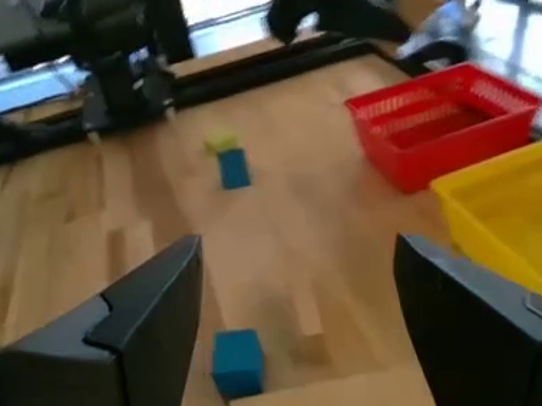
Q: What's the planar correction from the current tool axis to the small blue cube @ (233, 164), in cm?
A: 4 cm to the left, 11 cm down
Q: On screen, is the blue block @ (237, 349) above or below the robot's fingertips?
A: Below
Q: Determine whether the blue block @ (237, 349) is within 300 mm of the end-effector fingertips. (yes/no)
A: Yes
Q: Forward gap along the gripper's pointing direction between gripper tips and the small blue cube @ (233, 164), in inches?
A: 14 in
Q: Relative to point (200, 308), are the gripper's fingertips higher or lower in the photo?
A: Higher
